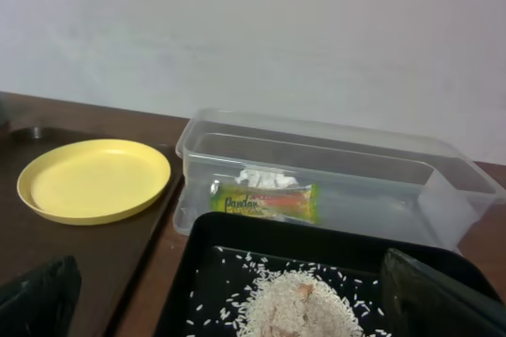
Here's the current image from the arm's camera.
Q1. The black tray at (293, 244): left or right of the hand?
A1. Right.

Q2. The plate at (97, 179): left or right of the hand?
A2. Left.

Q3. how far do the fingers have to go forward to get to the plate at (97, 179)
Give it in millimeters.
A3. 289 millimeters.

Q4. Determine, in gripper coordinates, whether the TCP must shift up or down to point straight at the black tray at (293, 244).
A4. Down.

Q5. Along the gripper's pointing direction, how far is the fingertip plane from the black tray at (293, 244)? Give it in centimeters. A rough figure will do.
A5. 17 centimeters.

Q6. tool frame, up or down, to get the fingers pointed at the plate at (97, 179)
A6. Down.

